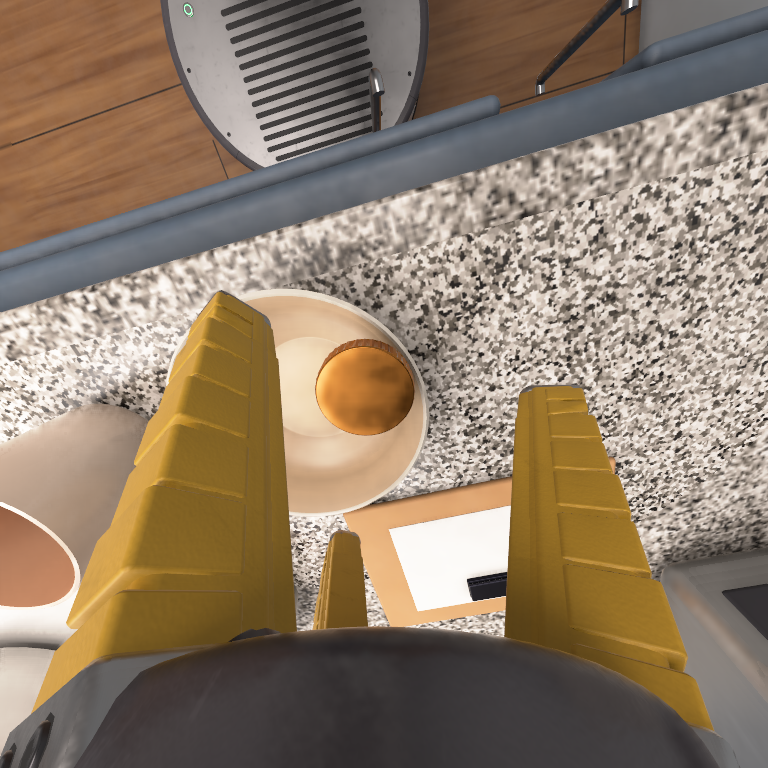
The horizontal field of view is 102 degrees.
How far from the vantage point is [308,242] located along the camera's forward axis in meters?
0.211

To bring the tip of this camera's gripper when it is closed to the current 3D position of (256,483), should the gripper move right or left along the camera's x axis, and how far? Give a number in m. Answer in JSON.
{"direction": "left", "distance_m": 0.021}

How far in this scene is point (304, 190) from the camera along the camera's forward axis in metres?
0.250

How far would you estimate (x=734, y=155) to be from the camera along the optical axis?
0.193m

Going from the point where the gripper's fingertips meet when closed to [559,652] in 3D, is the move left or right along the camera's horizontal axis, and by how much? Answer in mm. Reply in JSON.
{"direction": "right", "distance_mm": 19}

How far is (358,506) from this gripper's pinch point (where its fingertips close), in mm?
125

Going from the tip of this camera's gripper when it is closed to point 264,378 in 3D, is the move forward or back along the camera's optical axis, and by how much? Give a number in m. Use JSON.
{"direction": "back", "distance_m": 0.051}

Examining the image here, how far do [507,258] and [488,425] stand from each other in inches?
5.35

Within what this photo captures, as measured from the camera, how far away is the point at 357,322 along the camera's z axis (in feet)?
0.680

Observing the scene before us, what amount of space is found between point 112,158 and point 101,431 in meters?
1.204

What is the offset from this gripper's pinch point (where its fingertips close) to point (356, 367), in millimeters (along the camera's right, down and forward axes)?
(-13, -30, 38)

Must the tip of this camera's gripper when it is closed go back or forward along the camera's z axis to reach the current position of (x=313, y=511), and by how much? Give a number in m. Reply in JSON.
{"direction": "forward", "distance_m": 0.105}

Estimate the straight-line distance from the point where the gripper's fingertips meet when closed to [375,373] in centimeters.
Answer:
4.8

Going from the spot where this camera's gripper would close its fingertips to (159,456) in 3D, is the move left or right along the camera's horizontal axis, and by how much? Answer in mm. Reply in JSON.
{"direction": "left", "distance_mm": 33}

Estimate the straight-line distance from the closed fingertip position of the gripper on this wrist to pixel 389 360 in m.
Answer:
0.050

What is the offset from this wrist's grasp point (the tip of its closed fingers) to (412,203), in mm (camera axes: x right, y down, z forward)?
(21, -139, 68)

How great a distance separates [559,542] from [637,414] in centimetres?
27.4

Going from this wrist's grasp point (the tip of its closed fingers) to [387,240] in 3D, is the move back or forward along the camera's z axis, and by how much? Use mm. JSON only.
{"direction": "forward", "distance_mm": 76}

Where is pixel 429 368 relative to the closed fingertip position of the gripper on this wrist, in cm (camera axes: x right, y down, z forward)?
(3.9, -3.4, 11.5)

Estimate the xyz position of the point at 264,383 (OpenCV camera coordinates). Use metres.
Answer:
(-0.031, 0.000, 0.081)
